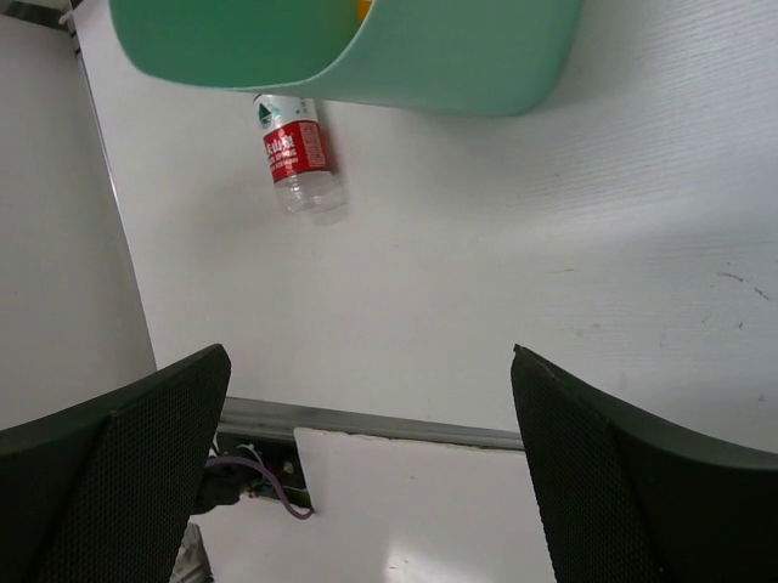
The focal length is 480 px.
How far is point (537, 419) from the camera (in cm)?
12.1
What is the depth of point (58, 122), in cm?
84.5
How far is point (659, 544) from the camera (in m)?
0.068
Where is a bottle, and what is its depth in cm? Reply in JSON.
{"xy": [298, 157], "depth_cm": 49.1}
